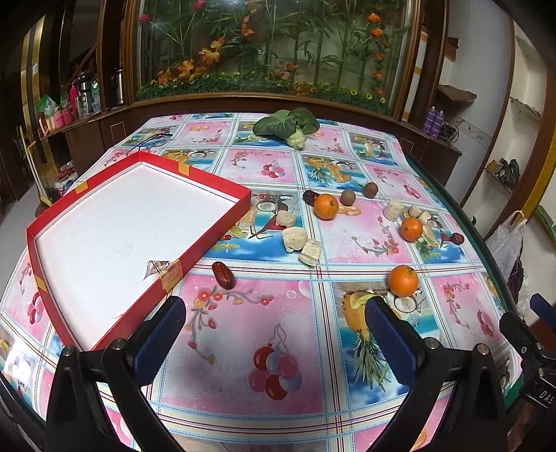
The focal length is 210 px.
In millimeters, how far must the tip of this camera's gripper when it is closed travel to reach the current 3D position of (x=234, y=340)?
65

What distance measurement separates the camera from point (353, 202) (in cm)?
29.4

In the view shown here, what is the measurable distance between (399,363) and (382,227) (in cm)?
24.4

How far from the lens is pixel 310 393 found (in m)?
0.13

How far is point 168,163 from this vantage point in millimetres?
299

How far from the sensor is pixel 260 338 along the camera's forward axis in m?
0.16

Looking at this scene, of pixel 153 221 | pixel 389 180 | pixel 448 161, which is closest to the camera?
pixel 153 221

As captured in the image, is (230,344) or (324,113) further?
(324,113)

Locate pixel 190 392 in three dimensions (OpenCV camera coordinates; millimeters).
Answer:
(-63, 116, 119)

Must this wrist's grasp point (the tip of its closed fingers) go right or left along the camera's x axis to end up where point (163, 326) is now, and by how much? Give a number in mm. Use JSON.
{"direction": "left", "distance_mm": 48}

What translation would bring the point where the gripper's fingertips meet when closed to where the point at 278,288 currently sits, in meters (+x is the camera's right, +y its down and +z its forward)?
(0.003, 0.015, 0.065)

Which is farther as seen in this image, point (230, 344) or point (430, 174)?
point (430, 174)

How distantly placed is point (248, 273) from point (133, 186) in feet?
0.80

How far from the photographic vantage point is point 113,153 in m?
0.36

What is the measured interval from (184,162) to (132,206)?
0.14 m

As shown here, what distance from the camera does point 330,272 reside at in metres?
0.21

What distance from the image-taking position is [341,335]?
0.17 meters

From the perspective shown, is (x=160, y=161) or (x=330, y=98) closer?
(x=160, y=161)

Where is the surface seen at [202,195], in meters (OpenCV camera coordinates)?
(-0.100, -0.055, 0.279)

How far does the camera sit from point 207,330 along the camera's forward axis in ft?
0.52

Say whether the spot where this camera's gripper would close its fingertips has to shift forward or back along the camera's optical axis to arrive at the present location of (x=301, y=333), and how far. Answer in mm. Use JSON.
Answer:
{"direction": "forward", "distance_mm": 35}

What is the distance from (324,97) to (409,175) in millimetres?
956

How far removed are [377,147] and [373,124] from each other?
87.1 cm

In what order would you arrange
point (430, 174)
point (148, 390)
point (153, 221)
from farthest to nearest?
point (430, 174) > point (153, 221) > point (148, 390)

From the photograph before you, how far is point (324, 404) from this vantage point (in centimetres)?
12.1

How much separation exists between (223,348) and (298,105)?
49.70 inches

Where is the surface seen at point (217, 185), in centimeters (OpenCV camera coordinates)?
(-7.8, -6.7, 27.3)
